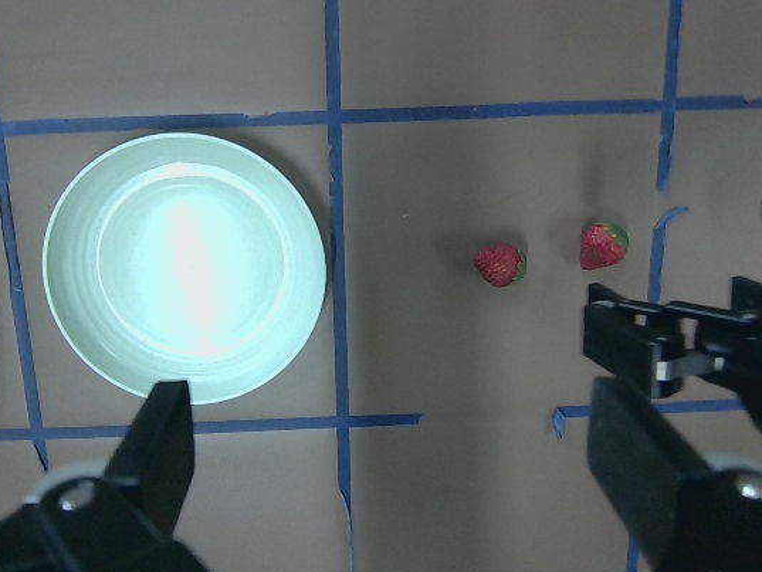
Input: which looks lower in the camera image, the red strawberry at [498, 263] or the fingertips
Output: The fingertips.
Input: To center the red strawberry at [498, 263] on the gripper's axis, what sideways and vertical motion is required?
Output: 0.091 meters right, 0.043 meters down.
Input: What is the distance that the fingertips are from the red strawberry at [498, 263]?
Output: About 0.319 meters.
